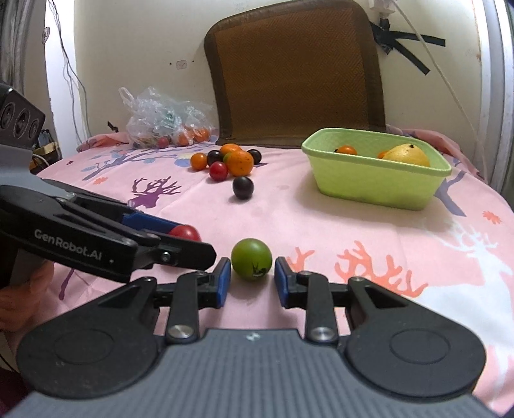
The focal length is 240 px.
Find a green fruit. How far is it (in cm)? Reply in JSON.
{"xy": [252, 259], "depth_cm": 14.0}
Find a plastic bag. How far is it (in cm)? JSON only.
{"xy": [163, 122], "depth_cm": 53.5}
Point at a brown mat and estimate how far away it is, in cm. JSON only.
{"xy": [296, 74], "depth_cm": 44.7}
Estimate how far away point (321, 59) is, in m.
0.410
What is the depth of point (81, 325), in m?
0.048
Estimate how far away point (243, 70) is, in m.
0.488
